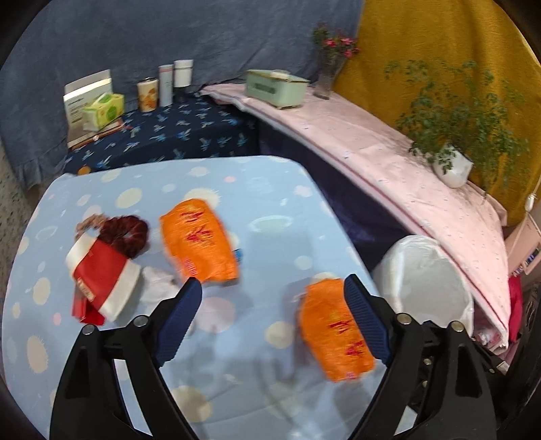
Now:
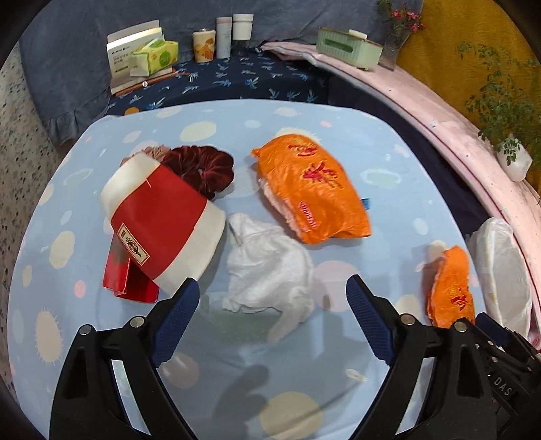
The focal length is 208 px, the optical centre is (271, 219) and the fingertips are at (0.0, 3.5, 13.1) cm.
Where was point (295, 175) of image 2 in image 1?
[180, 238]
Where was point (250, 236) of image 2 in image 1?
[152, 282]
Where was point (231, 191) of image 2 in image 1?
[147, 248]
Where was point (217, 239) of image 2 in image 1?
[133, 285]
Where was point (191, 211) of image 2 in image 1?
[116, 268]
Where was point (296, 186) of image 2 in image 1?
[181, 246]
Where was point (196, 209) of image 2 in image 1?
[119, 266]
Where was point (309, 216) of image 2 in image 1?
[192, 266]
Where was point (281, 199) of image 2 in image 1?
[173, 256]
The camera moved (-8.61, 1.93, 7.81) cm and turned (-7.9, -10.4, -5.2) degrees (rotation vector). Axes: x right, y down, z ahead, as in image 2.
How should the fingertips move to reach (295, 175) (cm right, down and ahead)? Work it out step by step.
Match in image 1: (180, 238)
Lens distortion: too large to triangulate
Estimated depth ≈ 17.5 cm
Right of the camera = (x − centre x) × depth / focal length = (295 − 271) × 17.5 / 208 = 2.0 cm
Down from the camera = (y − centre y) × depth / focal length = (175 − 219) × 17.5 / 208 = -3.7 cm
From the fingertips = (right, down, depth) − fingertips = (2.0, -3.7, 17.5) − (0.0, 3.5, 13.1) = (2.0, -7.2, 4.4) cm
If I closed now, would that point be between the fingertips? no
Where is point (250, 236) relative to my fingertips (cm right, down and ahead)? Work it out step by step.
Match in image 1: (152, 282)
Lens distortion: too large to triangulate
Estimated depth ≈ 15.3 cm
Right of the camera = (x − centre x) × depth / focal length = (250 − 271) × 15.3 / 208 = -1.5 cm
Down from the camera = (y − centre y) × depth / focal length = (236 − 219) × 15.3 / 208 = 1.3 cm
From the fingertips = (right, down, depth) − fingertips = (-1.5, 1.3, 15.3) − (0.0, 3.5, 13.1) = (-1.5, -2.2, 2.2) cm
If I closed now, would that point be between the fingertips? no
